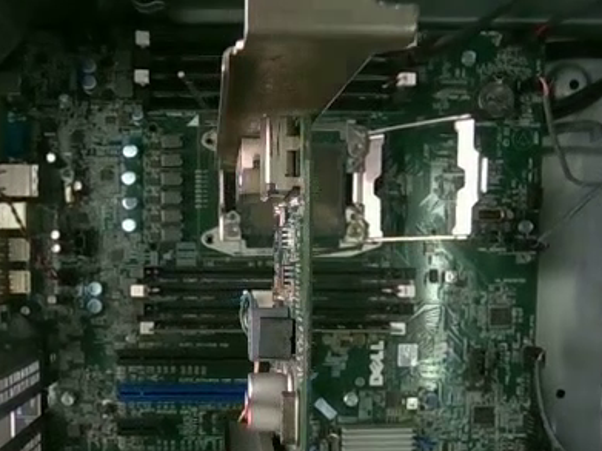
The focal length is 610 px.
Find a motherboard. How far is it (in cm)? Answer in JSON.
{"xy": [399, 254], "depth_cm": 34.6}
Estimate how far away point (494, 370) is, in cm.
35.2
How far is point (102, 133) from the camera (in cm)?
34.2
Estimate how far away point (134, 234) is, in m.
0.346
